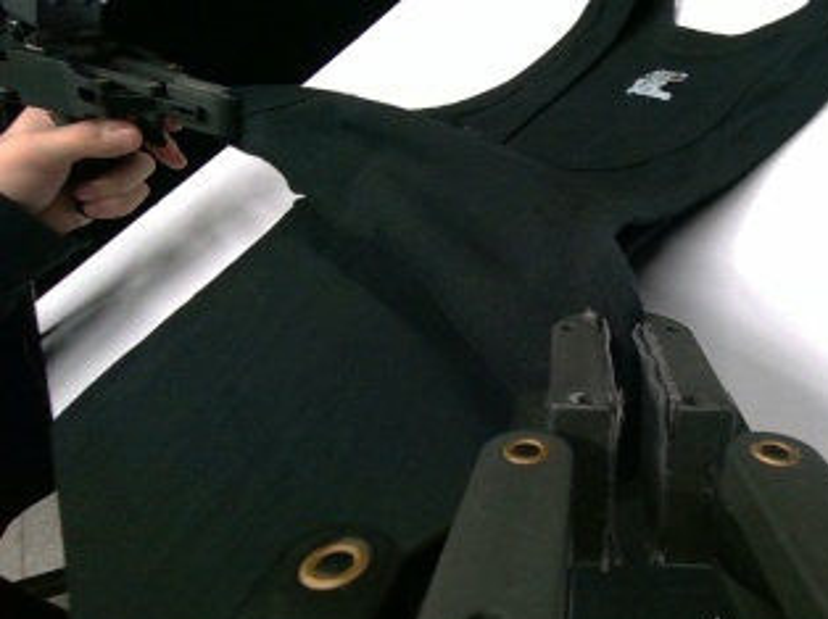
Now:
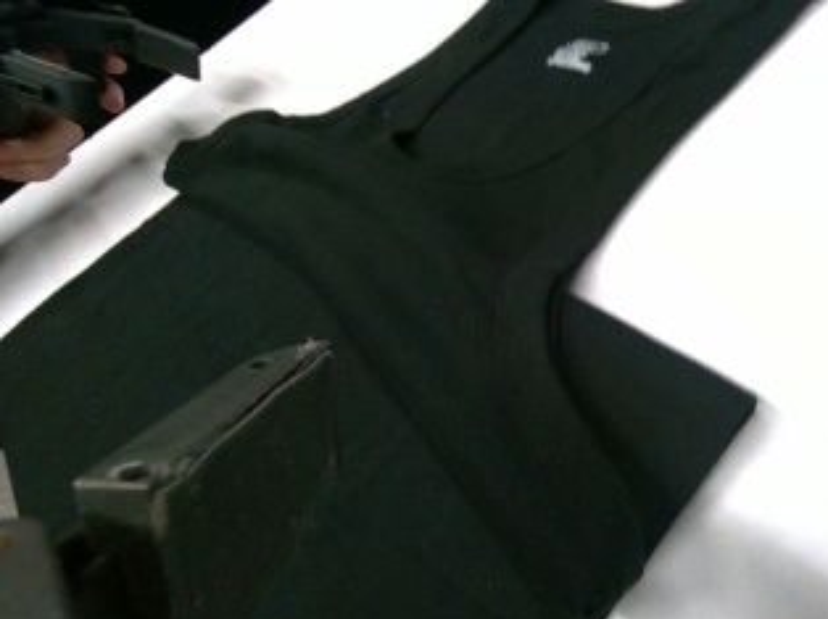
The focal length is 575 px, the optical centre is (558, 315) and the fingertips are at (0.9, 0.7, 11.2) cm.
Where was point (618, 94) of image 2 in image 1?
[699, 120]
